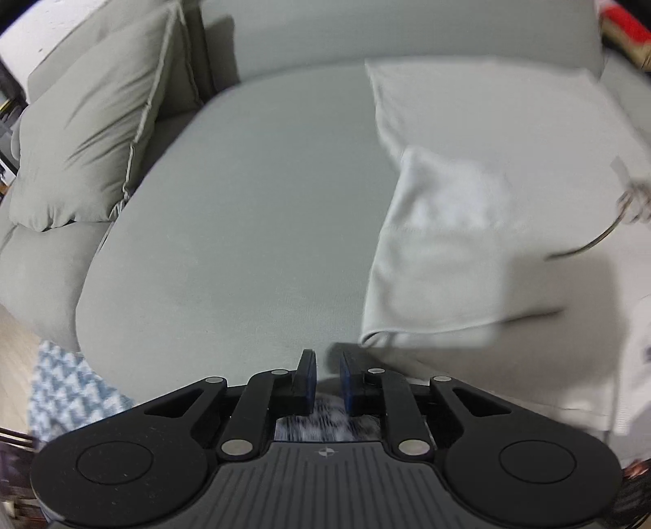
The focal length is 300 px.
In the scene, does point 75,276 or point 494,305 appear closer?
point 494,305

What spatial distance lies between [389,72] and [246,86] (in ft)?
0.998

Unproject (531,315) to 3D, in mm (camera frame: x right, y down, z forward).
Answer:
(135, 18, 165)

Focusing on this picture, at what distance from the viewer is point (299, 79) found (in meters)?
0.500

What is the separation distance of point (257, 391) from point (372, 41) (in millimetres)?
602

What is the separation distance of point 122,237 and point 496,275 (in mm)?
425

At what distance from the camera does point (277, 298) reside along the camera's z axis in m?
0.233

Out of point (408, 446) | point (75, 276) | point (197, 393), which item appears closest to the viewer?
point (408, 446)

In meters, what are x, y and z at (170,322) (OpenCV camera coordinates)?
(-0.134, 0.030, 0.238)

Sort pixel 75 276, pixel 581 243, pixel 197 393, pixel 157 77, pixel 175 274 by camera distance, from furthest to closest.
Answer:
pixel 157 77
pixel 75 276
pixel 175 274
pixel 581 243
pixel 197 393

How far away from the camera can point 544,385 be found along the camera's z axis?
13.6cm

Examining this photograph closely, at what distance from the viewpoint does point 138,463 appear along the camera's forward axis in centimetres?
4.8

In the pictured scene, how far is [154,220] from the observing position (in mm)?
342

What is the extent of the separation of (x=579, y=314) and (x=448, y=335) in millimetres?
105

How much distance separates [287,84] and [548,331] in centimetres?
60.8

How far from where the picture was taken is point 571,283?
172 millimetres

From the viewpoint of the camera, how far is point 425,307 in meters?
0.181

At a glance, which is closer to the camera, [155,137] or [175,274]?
[175,274]

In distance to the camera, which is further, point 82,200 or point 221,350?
point 82,200

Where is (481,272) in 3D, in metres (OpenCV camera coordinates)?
(0.110, -0.011, 0.194)

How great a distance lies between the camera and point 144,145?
1.422ft

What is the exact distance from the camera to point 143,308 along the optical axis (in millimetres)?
254

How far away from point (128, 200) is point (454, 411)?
0.543 m
